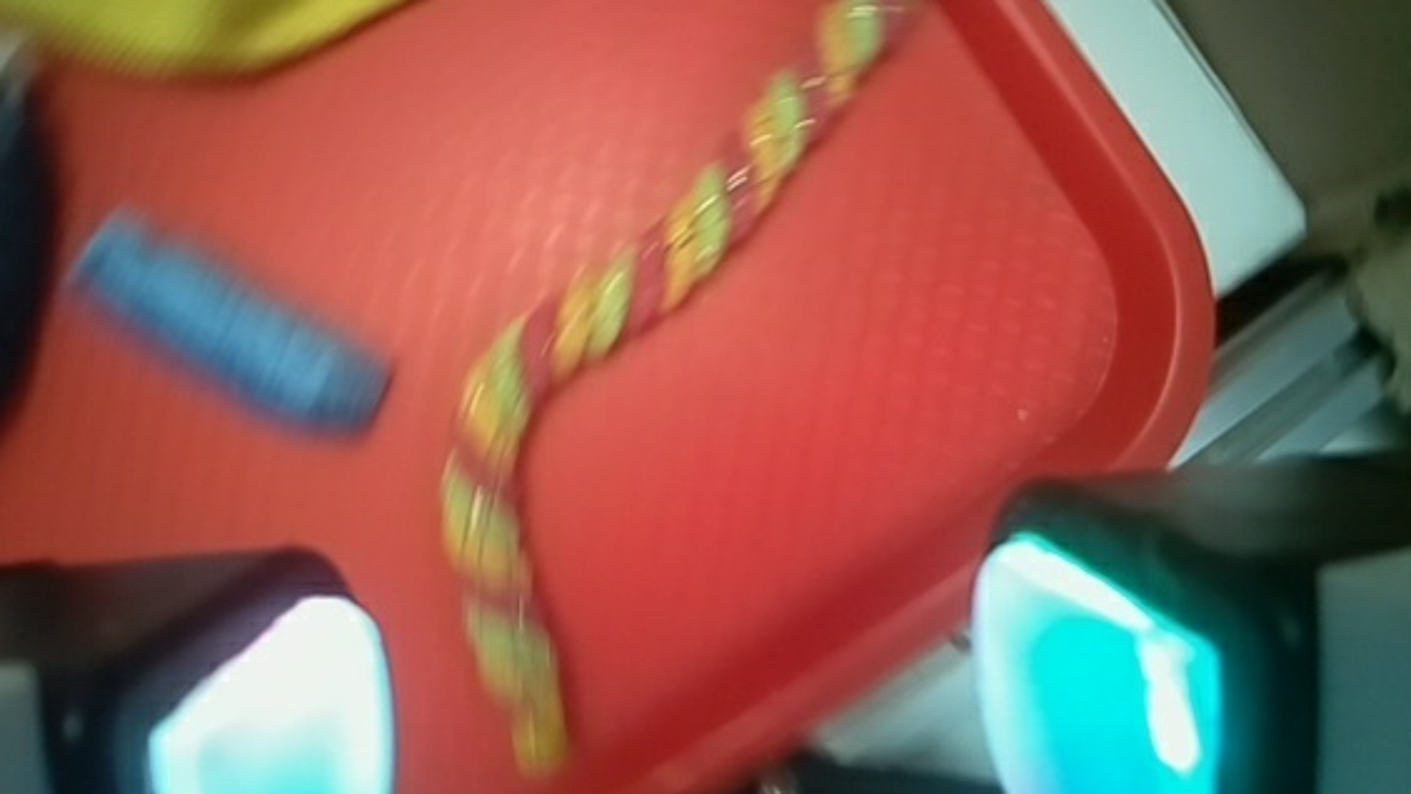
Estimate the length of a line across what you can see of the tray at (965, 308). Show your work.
Physical span ~ 21.3 cm
Edge pixels: (325, 50), (803, 736)
Span in the image = sqrt((803 - 325)**2 + (736 - 50)**2) = 836 px
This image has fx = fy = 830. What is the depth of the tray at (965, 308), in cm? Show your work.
Distance from the camera = focal length * physical span / span in the image = 830 * 21.3 / 836 = 21.1 cm
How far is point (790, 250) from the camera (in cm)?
21.4
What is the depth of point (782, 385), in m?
0.210
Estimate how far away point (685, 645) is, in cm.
20.4
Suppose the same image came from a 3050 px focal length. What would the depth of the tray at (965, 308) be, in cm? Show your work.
Distance from the camera = focal length * physical span / span in the image = 3050 * 21.3 / 836 = 77.7 cm
